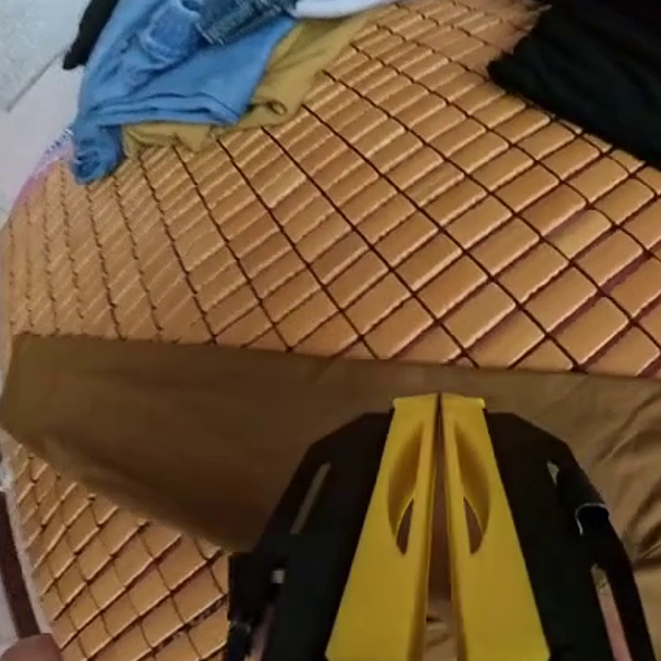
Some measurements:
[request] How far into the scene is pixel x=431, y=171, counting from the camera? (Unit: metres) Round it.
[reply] Pixel x=431, y=171 sits about 0.27 m away.
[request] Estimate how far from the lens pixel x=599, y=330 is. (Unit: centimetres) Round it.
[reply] Approximately 18 cm.
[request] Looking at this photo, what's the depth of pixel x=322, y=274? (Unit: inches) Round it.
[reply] 10 in from the camera.
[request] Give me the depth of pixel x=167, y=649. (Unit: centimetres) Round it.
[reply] The camera is 22 cm from pixel x=167, y=649.
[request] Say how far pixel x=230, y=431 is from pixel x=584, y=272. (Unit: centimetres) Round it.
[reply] 21 cm
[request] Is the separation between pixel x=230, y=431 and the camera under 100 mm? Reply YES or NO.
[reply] NO
